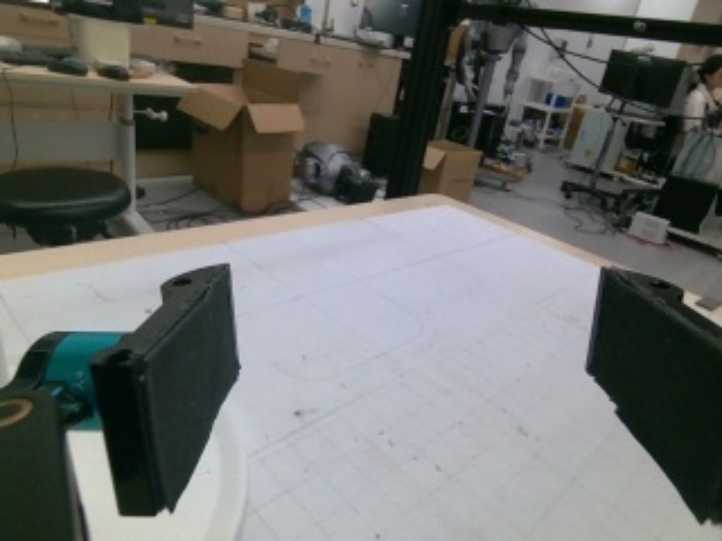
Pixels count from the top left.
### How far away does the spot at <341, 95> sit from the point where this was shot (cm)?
310.4

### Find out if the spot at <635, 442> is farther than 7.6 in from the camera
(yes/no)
Yes.

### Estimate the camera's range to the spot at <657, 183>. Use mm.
3417

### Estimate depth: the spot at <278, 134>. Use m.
2.289

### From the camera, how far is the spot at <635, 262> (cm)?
255.4

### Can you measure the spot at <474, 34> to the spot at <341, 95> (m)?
1.110

